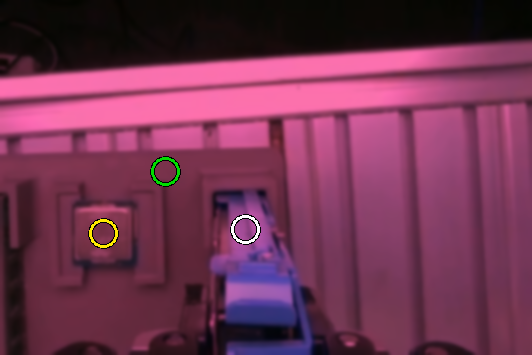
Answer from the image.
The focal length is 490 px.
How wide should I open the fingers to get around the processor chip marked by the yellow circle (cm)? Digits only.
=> 3.5
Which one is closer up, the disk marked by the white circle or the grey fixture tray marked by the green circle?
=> disk
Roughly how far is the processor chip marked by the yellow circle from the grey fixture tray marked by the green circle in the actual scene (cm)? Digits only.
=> 4.9
